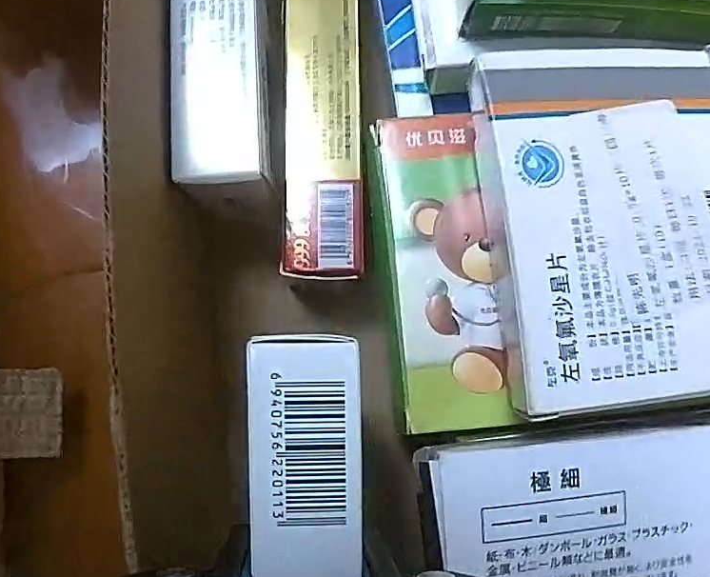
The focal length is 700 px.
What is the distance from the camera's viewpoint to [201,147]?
0.629 ft

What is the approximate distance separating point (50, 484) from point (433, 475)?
6.00 inches

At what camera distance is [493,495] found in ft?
0.510

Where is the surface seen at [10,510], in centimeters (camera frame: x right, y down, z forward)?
(-12.8, 8.0, 23.4)

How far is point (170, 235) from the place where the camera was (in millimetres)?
190

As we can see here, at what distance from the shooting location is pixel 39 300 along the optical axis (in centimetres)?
23.9

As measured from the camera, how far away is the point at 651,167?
0.498ft

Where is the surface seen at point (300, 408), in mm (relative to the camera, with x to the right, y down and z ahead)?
(-9, 19, 111)

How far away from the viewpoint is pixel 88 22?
9.68 inches

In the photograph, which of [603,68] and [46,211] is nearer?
[603,68]

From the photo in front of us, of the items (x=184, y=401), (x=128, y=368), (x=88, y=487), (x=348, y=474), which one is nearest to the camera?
(x=348, y=474)

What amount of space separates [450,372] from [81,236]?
5.39 inches

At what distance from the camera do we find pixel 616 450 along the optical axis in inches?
6.13

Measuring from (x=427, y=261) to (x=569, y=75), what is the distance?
71 millimetres

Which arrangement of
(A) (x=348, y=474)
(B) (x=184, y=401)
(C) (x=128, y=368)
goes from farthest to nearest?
(B) (x=184, y=401) → (C) (x=128, y=368) → (A) (x=348, y=474)

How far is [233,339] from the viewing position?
0.763 ft

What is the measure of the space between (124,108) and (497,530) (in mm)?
133

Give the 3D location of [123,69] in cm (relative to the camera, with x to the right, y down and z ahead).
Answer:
(-5.5, -5.5, 16.2)

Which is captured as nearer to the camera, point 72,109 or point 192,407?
point 192,407

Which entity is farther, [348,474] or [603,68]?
[603,68]

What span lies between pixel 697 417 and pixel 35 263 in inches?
8.66

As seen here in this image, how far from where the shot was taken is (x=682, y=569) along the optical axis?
0.154 meters

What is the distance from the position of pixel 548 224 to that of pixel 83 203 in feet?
0.544
